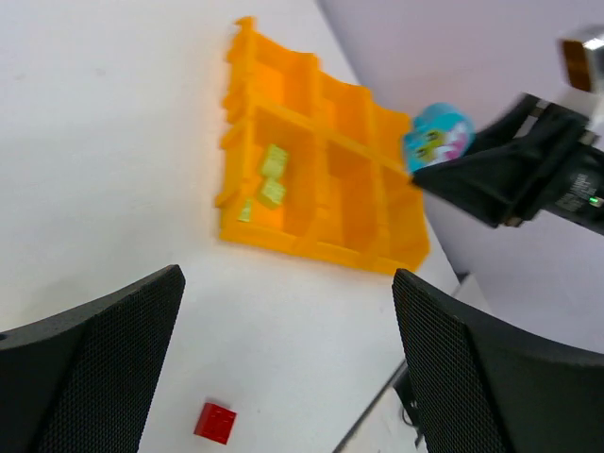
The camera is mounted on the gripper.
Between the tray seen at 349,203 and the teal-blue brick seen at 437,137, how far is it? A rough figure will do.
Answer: ~32 centimeters
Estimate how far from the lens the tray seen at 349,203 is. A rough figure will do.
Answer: ~61 centimeters
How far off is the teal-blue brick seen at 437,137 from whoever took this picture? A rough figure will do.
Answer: ~30 centimeters
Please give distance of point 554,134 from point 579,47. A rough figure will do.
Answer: ~7 centimeters
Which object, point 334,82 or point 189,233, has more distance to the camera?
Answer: point 334,82
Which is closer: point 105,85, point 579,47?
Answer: point 579,47
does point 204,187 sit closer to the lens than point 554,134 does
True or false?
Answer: false
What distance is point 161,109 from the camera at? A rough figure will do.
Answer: ~47 centimeters
